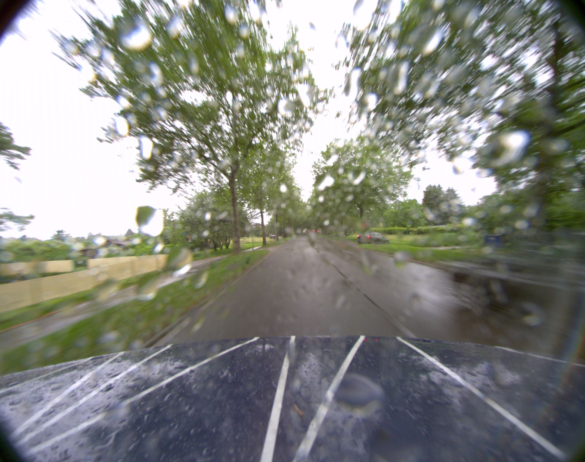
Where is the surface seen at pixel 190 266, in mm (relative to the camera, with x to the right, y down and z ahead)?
(-9601, 3118, 19045)

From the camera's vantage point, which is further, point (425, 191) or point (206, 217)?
point (425, 191)

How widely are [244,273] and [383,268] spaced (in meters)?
6.00

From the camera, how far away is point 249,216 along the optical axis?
1470 inches

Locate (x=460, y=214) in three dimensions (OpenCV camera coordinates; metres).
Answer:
(50.29, -5.59, 61.90)

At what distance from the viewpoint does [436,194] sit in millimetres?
63923

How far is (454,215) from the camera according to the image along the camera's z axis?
62.2 meters

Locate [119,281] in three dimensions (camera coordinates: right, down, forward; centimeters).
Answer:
(-1054, 293, 1246)

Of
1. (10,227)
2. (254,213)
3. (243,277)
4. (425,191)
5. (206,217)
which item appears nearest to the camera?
(243,277)

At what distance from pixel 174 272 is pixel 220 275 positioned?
1125 cm

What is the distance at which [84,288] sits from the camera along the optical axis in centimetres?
1039

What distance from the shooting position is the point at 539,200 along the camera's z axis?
8058mm

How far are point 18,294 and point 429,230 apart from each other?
157 feet

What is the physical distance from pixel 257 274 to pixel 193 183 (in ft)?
24.0

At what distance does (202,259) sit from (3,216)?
16.2 m

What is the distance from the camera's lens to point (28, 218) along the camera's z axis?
60.5ft

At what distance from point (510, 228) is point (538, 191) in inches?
504

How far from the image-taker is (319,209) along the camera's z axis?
47009 millimetres

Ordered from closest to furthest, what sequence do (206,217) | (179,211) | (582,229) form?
(582,229)
(179,211)
(206,217)

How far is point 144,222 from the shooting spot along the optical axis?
54380 millimetres

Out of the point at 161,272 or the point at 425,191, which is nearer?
the point at 161,272

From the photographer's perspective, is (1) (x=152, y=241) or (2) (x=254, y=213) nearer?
(1) (x=152, y=241)

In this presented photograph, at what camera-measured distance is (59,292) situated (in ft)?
30.5
